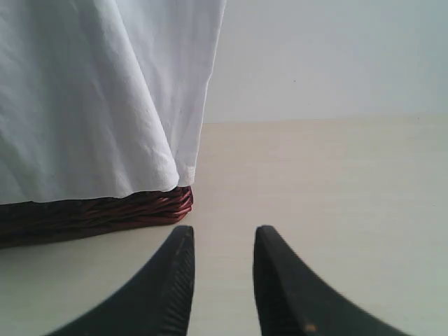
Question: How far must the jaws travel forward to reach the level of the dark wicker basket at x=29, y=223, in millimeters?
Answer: 248 millimeters.

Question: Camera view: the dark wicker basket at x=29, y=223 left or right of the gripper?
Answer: Left.

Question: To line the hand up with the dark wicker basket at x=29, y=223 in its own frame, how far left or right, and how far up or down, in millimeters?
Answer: 219 millimeters left, then 143 millimeters down.

